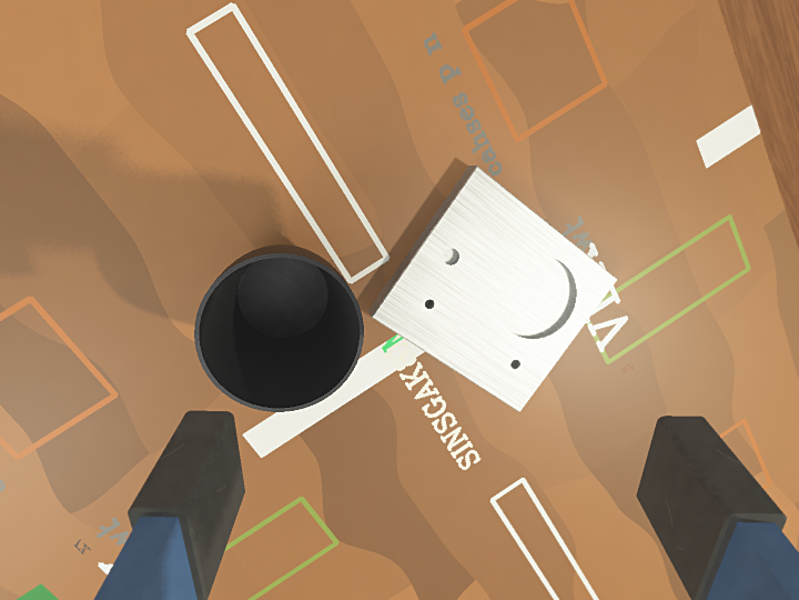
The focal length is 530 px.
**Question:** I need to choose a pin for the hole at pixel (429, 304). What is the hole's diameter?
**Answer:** 4 mm.

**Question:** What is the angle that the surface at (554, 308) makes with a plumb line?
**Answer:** 90°.

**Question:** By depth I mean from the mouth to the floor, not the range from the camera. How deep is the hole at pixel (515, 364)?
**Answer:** 5 mm.

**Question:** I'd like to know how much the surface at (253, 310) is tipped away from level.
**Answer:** 0°.

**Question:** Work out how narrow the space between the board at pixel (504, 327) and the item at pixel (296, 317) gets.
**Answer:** 15 mm.

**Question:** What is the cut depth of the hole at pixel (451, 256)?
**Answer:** 3 mm.

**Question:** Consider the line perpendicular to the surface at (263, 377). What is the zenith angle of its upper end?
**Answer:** 86°.

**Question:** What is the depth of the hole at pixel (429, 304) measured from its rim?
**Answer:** 7 mm.

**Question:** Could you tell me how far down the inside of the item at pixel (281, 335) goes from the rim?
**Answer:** 55 mm.

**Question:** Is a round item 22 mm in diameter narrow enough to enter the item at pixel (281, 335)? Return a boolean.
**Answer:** True

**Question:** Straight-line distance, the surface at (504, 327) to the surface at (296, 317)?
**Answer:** 89 mm.

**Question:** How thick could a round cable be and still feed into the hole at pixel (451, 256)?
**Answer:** 7 mm.

